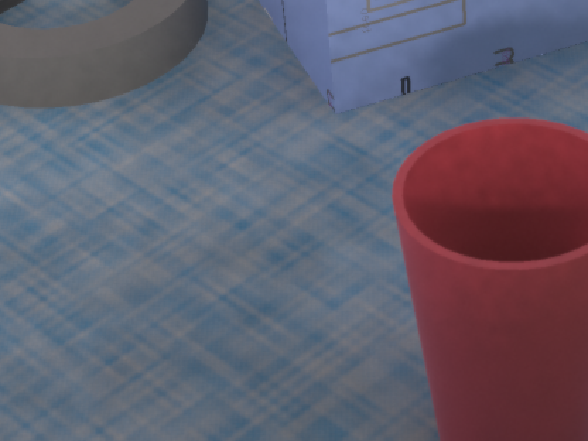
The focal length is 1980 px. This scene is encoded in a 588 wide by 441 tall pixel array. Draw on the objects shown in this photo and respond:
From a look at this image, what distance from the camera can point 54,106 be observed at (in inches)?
30.42

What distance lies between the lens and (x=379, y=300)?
673 mm

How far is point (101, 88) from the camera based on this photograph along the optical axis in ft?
2.528

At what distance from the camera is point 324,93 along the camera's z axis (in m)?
0.760

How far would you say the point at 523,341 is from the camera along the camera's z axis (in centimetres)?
55.4

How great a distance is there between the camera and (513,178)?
1.944 feet

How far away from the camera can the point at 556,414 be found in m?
0.580

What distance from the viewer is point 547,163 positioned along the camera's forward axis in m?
0.586

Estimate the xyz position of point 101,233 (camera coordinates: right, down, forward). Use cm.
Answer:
(-6.9, 0.5, 71.1)

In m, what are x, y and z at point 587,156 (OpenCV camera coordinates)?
(0.085, -0.019, 0.576)

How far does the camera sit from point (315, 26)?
744mm
